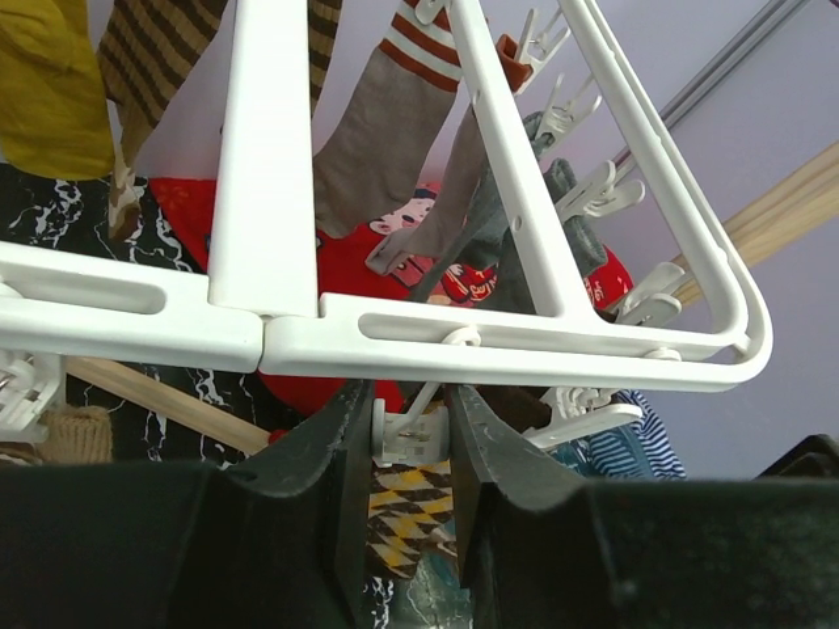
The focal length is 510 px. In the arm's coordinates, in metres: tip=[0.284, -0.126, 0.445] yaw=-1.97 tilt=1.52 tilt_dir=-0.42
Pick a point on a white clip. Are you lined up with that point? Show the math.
White clip: pixel (404, 433)
Going straight down, the gripper lands at: (414, 385)
Gap right in the picture ~ -0.005 m
Gap up in the picture ~ -0.017 m
Picture right, in the arm's axes = (cos(yaw), sin(yaw)) = (cos(-1.97), sin(-1.97)) = (-0.389, -0.921)
Picture up, in the arm's axes = (-sin(yaw), cos(yaw)) = (0.921, -0.389)
Move = gap right * picture right + gap up * picture up = -0.005 * (-0.389, -0.921) + (-0.017) * (0.921, -0.389) = (-0.014, 0.011) m
New position = tip + move = (0.284, -0.126) + (-0.014, 0.011) = (0.270, -0.115) m
Length of the move = sqrt((-0.014)**2 + 0.011**2) = 0.018 m
Lined up (within 0.02 m)? 0.018 < 0.02, so yes
